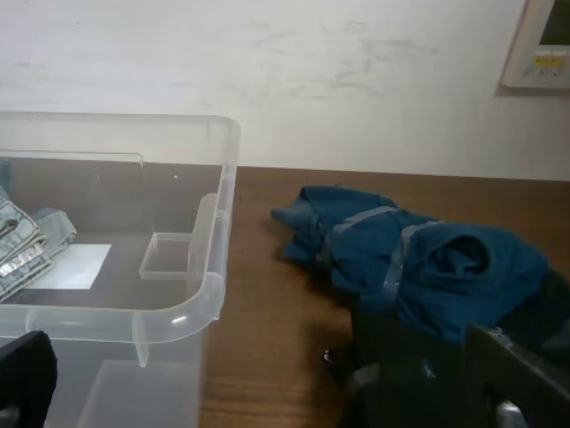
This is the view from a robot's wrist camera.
[request] How far does the container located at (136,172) lie from the point of view of this shot?
A. 0.406 meters
B. 0.223 meters
C. 0.741 meters
D. 0.122 meters
[reply] A
[request] do i go right to grab the container?
A. No
B. Yes
[reply] A
